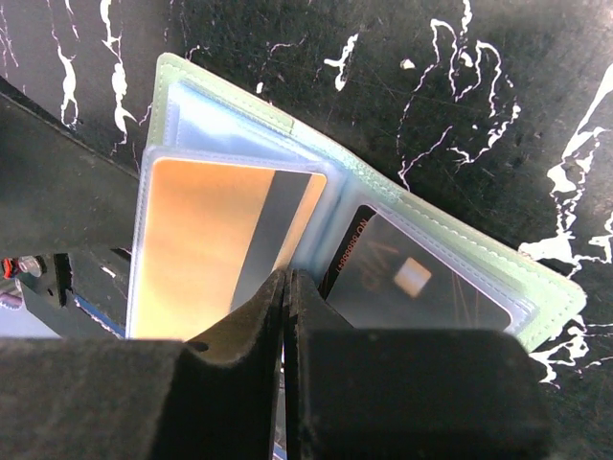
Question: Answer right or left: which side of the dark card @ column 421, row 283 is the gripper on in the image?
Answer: left

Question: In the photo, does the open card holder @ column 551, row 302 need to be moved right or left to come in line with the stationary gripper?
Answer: left

